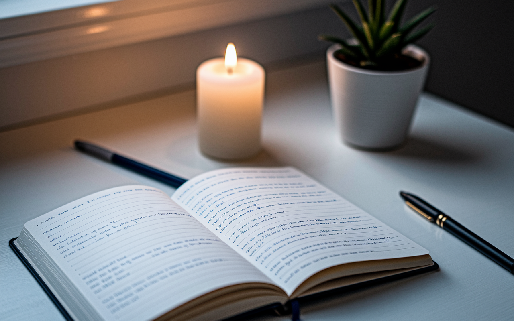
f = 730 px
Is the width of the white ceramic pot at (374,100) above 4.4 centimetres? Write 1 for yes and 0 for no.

1

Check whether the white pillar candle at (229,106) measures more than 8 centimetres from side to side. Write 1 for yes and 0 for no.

0

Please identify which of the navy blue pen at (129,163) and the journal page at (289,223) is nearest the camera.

The journal page is closer to the camera.

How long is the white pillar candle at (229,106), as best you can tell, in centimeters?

My estimate is 11.5 centimetres.

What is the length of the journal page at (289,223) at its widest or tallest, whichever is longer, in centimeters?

Roughly 21.8 centimetres at its longest.

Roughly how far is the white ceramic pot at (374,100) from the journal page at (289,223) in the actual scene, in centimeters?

About 19.3 centimetres.

